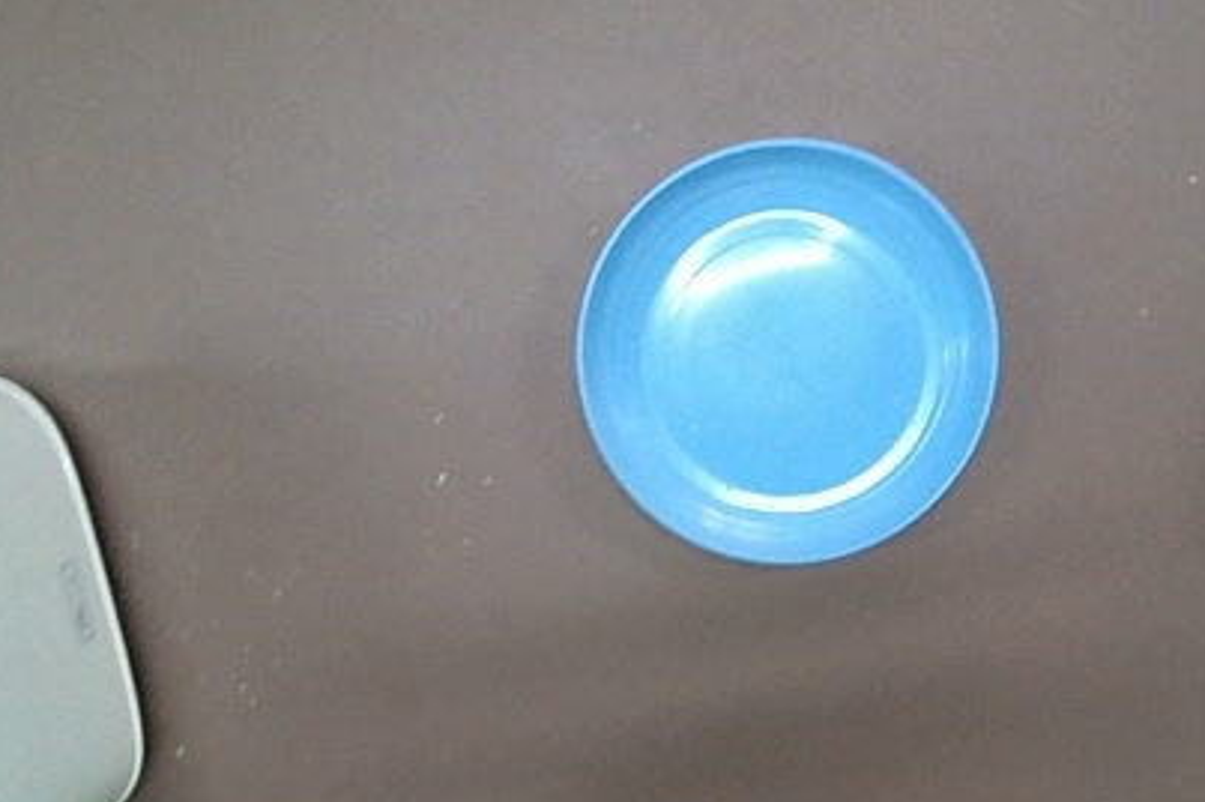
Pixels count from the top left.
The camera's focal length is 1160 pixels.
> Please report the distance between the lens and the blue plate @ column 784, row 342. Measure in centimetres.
Approximately 56 cm.
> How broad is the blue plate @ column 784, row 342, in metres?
Approximately 0.20 m.
